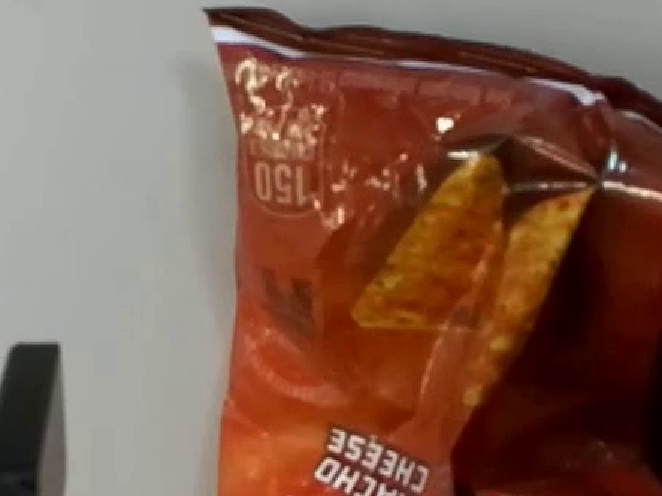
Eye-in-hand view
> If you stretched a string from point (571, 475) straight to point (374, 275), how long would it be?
Around 4.9 cm, point to point.
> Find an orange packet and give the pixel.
(380, 375)
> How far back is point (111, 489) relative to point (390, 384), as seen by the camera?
I'd say 3.6 cm.
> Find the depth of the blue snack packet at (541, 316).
I don't see the blue snack packet anywhere in the frame.
